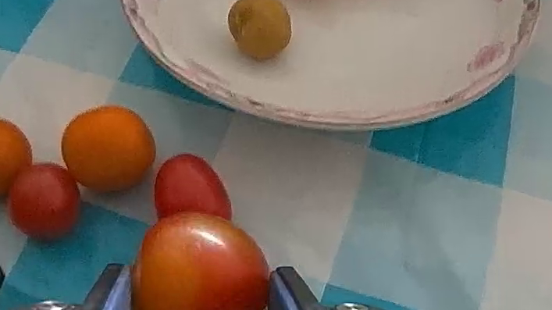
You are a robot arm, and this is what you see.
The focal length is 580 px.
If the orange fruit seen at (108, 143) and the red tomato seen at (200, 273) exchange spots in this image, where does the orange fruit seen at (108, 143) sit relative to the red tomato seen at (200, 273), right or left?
right
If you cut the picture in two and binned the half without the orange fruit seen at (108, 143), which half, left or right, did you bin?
right
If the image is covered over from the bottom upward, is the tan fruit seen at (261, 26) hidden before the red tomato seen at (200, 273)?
no
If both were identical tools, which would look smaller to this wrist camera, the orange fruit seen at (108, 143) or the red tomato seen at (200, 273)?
the orange fruit
